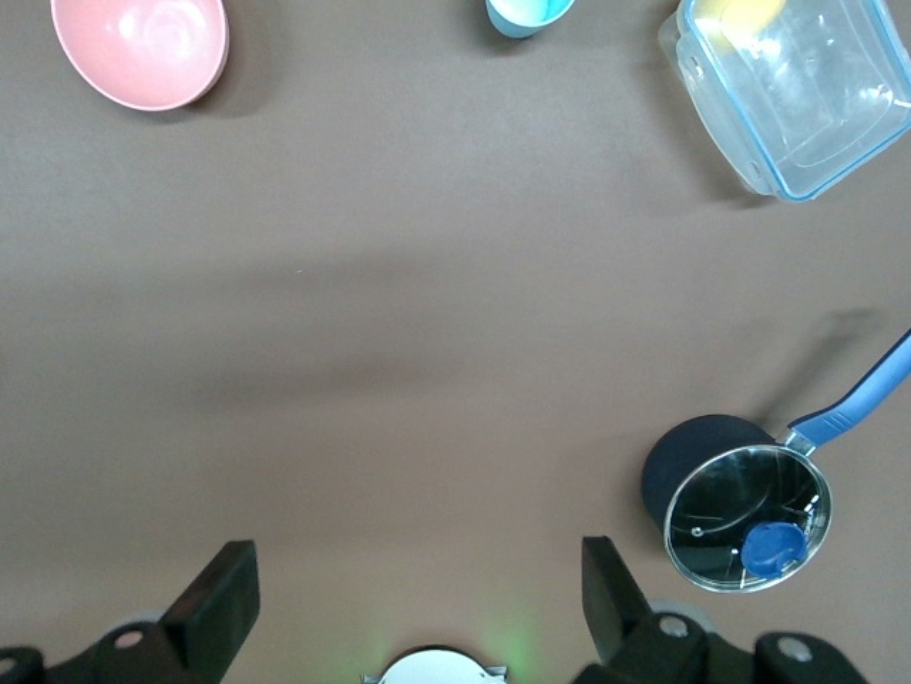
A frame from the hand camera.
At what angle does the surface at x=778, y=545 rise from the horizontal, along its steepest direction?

6°.

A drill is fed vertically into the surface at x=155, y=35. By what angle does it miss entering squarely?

9°.

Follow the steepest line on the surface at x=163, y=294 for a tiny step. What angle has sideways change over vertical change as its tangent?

90°.

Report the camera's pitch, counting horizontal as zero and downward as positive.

74°.

